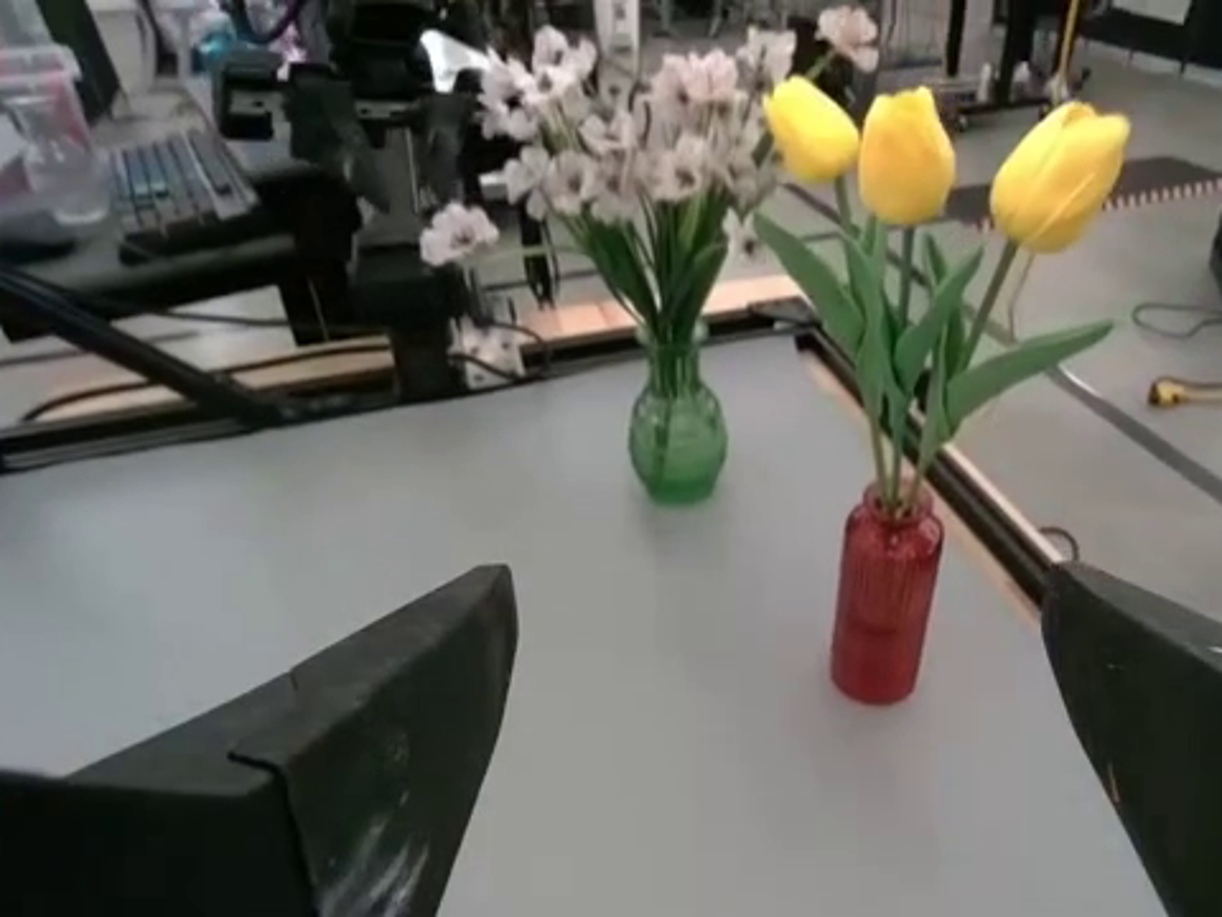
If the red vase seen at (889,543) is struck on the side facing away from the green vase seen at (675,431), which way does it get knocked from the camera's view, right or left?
left
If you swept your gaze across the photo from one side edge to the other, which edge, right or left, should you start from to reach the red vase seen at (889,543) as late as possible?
left
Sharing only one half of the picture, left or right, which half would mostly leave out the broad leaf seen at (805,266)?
left
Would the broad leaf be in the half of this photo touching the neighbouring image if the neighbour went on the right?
yes
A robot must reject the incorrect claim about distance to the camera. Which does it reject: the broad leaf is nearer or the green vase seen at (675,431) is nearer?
the green vase is nearer
